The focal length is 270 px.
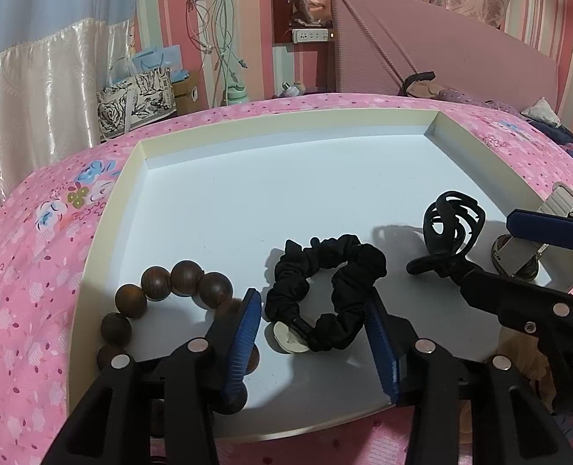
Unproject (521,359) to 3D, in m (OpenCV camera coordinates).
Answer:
(0.094, 0.053, 0.069)

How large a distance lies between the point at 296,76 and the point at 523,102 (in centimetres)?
148.4

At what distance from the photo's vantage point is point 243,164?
0.235m

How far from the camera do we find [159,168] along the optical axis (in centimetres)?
24.1

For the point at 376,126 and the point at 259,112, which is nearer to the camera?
the point at 376,126

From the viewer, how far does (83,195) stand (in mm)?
212

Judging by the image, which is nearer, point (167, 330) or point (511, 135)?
point (167, 330)

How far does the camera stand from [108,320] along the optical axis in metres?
0.115

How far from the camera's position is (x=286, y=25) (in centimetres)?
83.1

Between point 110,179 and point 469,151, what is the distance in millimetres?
370

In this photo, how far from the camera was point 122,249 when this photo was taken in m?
0.167

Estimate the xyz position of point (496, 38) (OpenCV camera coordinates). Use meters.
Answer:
(1.125, -1.086, 0.839)

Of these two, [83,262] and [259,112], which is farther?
[259,112]

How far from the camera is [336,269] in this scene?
0.501 ft

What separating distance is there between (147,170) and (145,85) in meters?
0.511

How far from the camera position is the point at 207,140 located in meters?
0.239

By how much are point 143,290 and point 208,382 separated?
0.091m

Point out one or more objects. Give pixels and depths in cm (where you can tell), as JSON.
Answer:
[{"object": "brown wooden bead bracelet", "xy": [166, 286]}, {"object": "white strap", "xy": [524, 247], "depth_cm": 12.1}, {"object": "black scrunchie", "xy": [328, 282]}, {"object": "white tray", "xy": [267, 178], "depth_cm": 21.8}, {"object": "pink headboard", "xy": [419, 47], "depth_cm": 85.5}]
